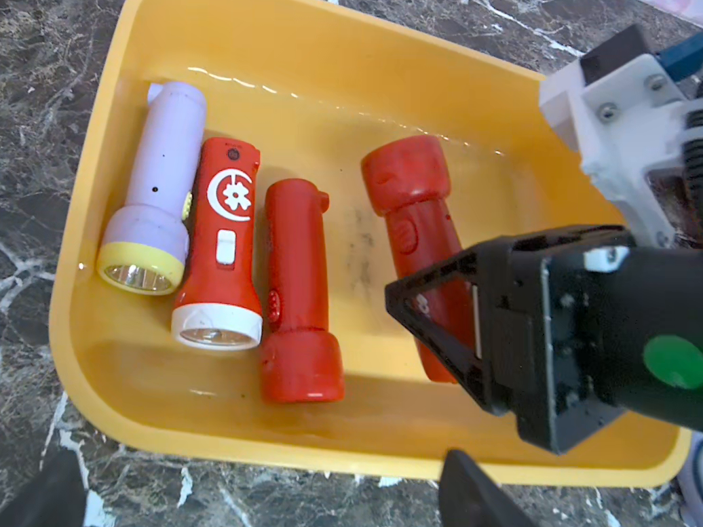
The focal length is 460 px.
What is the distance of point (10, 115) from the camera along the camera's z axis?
0.778 ft

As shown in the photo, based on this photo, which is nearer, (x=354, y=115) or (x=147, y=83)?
(x=147, y=83)

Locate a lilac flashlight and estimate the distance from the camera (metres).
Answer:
(155,190), 0.229 metres

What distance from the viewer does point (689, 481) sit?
1.269 feet

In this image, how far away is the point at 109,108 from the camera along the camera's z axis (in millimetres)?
196

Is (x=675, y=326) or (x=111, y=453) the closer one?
(x=675, y=326)

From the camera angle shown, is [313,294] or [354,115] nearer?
[313,294]

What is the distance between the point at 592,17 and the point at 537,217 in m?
0.30

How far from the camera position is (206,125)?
0.956ft

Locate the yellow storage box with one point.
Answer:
[257, 42]

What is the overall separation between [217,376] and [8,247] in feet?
0.44

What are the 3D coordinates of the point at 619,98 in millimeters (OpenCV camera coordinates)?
(106, -64, 205)

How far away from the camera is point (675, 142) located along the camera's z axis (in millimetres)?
189

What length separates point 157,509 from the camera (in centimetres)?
22.7

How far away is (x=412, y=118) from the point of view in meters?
0.37

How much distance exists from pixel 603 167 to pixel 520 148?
21.8 centimetres

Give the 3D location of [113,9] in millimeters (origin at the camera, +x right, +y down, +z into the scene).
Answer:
(-171, -172, 288)

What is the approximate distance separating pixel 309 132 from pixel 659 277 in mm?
223

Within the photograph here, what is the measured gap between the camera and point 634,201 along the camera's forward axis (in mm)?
196
